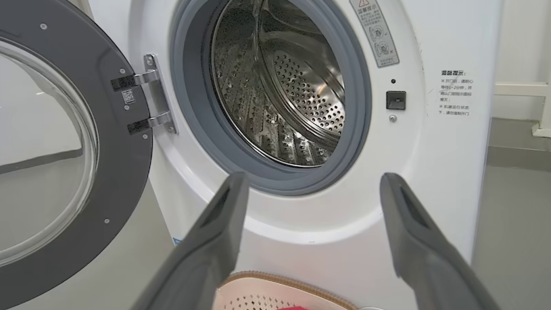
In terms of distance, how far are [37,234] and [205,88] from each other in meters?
0.340

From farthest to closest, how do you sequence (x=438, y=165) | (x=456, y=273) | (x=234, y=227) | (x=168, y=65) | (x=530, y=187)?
(x=530, y=187)
(x=168, y=65)
(x=438, y=165)
(x=234, y=227)
(x=456, y=273)

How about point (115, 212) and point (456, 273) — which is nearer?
point (456, 273)

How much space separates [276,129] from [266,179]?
0.296m

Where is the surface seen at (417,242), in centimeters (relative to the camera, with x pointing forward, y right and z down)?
(7.7, 3.4, 2.1)

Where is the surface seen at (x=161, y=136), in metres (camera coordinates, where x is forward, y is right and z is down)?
(0.628, -0.209, -0.033)

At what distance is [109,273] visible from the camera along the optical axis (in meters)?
0.914

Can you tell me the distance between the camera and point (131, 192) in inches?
23.04

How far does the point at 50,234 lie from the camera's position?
515mm

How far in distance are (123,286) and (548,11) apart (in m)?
1.465

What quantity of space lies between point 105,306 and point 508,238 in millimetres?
990

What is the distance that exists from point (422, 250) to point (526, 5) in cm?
128.6

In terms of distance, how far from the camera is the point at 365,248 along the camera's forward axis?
465 mm

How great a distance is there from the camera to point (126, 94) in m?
0.549

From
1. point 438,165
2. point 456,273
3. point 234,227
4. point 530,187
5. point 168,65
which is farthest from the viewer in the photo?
point 530,187

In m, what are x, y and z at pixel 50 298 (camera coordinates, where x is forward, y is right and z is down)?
(0.856, -0.561, 0.358)

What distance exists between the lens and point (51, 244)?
0.515 m

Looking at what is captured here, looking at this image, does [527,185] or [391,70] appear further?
[527,185]

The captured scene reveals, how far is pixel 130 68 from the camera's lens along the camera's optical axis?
1.842 ft

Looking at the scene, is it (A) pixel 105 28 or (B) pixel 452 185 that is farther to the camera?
(A) pixel 105 28

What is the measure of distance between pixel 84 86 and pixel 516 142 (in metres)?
1.210

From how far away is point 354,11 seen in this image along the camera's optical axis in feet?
1.176

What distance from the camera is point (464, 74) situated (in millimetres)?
307
